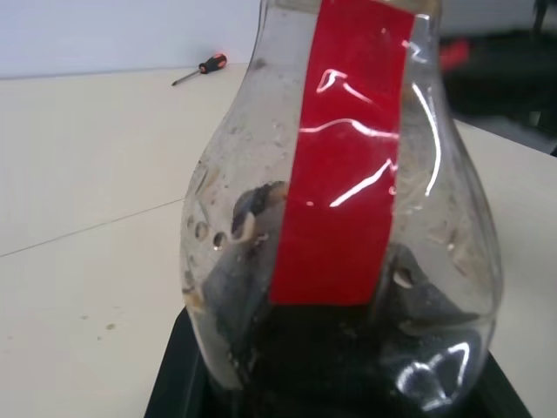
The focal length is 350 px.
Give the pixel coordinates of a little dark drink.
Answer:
(348,348)

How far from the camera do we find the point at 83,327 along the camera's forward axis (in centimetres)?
20.2

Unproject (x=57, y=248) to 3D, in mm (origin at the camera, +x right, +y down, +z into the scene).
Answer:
(-162, 28, 248)

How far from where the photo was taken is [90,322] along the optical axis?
0.675 ft

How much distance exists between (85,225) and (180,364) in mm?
249

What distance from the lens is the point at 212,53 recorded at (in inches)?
27.77

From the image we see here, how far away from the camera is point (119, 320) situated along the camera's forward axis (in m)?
0.210

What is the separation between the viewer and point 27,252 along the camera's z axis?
242 mm

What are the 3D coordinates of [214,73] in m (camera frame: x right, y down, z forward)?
(-0.124, -0.265, 0.660)

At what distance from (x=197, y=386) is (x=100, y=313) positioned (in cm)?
18.3

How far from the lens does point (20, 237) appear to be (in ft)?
0.827

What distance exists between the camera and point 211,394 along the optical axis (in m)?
0.061

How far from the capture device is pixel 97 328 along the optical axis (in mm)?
203
